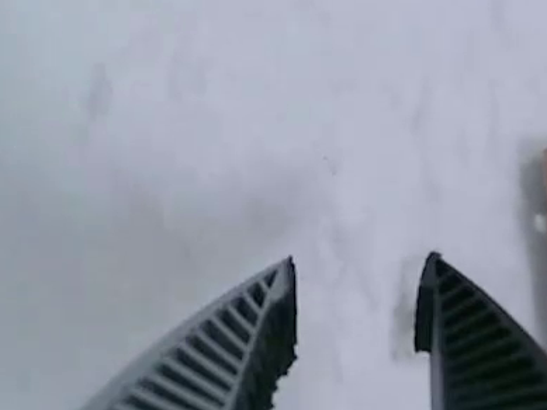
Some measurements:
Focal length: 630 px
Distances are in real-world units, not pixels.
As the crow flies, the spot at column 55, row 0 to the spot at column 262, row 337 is 11.2 cm.
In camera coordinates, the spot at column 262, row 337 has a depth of 10.8 cm.
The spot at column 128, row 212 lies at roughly 16.5 cm from the camera.
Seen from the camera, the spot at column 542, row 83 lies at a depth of 15.6 cm.
